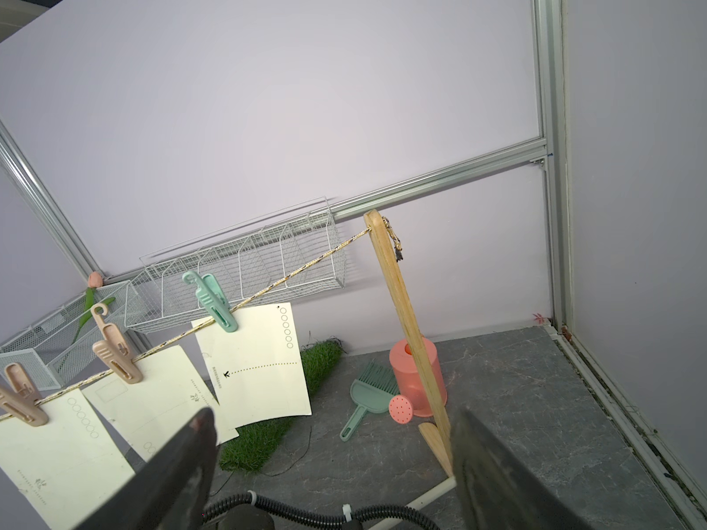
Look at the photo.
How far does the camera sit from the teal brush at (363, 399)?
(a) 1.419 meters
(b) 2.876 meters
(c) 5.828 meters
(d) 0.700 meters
(d)
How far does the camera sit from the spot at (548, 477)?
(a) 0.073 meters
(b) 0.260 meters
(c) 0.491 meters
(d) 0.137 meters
(c)
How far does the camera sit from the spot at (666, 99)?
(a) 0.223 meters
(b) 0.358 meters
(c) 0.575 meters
(b)
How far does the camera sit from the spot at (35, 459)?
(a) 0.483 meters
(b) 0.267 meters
(b)
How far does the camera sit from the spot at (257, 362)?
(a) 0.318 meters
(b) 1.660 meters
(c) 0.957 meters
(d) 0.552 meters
(a)
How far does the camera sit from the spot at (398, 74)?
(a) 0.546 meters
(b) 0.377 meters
(a)
